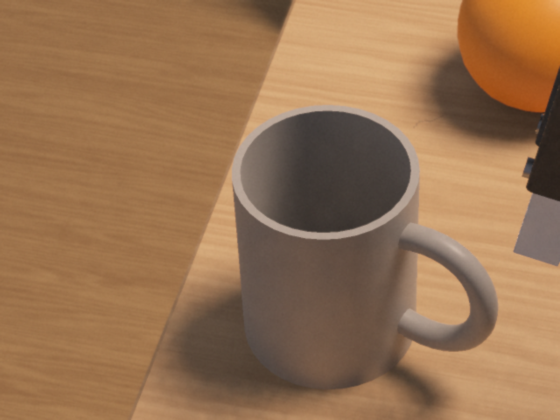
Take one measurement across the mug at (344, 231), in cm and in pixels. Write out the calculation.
Physical span: about 10.4 cm
Edge pixels: (304, 107), (389, 370)
Span in pixels = sqrt((389 - 304)^2 + (370 - 107)^2) = 276 px
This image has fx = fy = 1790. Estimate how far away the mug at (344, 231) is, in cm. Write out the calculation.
Distance = focal length * physical span / span in pixels = 1790 * 10.4 / 276 = 67.4 cm
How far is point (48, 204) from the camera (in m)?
2.010
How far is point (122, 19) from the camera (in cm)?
222.2
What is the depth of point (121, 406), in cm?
181.2
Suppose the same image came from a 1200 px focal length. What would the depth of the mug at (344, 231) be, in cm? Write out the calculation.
Distance = focal length * physical span / span in pixels = 1200 * 10.4 / 276 = 45.2 cm
